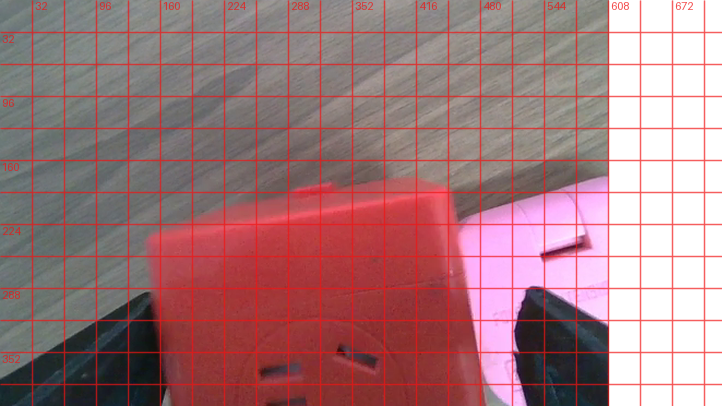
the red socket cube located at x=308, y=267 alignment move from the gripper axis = Left 0.6 centimetres, then up 2.4 centimetres.
